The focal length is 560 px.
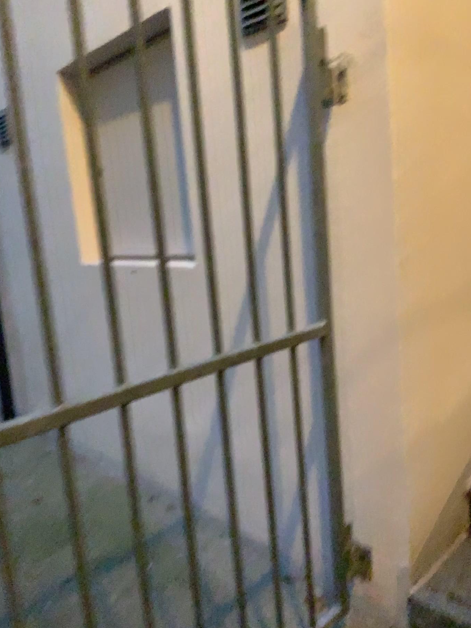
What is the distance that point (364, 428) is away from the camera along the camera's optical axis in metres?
1.56

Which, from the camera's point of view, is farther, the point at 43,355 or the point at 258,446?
the point at 43,355

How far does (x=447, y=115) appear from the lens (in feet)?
4.86

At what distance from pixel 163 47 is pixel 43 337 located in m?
1.99

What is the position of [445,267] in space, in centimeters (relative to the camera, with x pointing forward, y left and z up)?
(150, -57, 13)

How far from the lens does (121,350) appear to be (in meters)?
2.36

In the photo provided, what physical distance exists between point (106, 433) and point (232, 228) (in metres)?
1.27

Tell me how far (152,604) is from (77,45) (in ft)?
7.12

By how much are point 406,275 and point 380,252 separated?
101 millimetres

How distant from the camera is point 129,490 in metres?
1.15

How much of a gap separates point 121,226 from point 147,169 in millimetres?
1297

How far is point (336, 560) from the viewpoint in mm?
1746

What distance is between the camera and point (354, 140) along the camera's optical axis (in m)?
1.39

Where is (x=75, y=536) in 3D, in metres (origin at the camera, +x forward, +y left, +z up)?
(1.61, 0.46, -0.64)

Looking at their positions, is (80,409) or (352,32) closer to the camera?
(80,409)

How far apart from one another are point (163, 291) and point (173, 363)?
0.29 metres

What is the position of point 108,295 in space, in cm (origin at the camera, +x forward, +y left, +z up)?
(120, 27, 4)

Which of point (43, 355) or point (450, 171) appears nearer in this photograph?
point (450, 171)

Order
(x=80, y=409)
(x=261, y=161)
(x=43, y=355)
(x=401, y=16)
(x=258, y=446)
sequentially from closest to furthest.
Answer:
(x=80, y=409) → (x=401, y=16) → (x=261, y=161) → (x=258, y=446) → (x=43, y=355)

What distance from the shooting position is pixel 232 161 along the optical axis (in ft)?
5.70

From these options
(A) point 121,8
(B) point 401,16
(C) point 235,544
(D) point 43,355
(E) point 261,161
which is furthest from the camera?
(D) point 43,355

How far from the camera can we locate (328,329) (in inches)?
62.6

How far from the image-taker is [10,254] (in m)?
3.28
